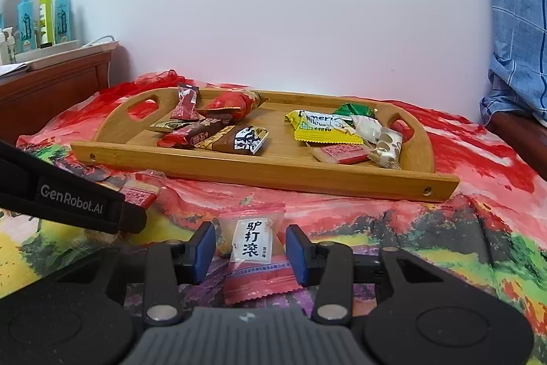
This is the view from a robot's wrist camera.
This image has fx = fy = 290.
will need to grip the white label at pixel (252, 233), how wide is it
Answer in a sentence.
The real width of the white label at pixel (252, 233) is roughly 0.9 inches.
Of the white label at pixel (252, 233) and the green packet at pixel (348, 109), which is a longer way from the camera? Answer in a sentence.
As for the white label at pixel (252, 233) and the green packet at pixel (348, 109), the farther away is the green packet.
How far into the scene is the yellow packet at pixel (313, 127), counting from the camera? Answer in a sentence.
The camera is separated from the yellow packet at pixel (313, 127) by 12.2 inches.
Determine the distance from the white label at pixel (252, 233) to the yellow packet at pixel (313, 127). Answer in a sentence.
The distance from the white label at pixel (252, 233) to the yellow packet at pixel (313, 127) is 6.9 inches.
